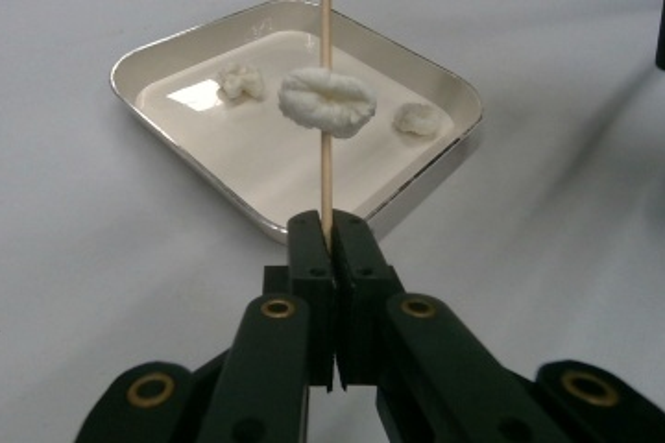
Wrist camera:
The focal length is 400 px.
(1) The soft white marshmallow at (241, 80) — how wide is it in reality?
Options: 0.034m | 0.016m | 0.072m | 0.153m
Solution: 0.016m
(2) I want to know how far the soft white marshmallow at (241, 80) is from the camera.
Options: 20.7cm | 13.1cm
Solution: 20.7cm
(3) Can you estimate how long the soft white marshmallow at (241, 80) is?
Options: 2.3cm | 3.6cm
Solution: 2.3cm
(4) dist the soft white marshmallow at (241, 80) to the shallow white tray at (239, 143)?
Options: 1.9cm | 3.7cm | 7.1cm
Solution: 3.7cm
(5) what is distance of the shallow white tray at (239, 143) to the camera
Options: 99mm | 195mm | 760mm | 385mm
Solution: 195mm
